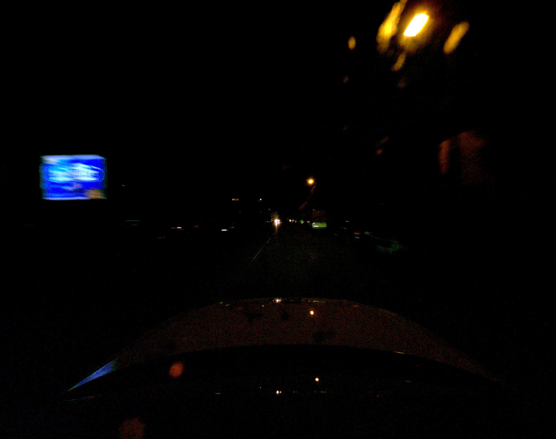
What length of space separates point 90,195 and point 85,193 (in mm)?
336

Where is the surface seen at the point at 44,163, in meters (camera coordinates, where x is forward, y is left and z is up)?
(12.12, 13.86, 3.17)

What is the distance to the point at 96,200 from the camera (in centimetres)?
1199

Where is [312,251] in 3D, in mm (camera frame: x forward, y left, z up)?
(9400, -1389, -1478)

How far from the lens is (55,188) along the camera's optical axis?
12205 mm

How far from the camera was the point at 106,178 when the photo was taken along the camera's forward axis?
12079 mm

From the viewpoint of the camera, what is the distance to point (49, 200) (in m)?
12.0

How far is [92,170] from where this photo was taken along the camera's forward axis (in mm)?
12132

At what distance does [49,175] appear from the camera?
12149 mm

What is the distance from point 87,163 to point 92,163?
0.79 feet

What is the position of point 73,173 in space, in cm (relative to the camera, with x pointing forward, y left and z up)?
(1215, 1219, 261)

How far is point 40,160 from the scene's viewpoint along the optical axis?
12736mm

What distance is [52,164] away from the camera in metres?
12.2

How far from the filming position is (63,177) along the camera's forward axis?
40.0ft
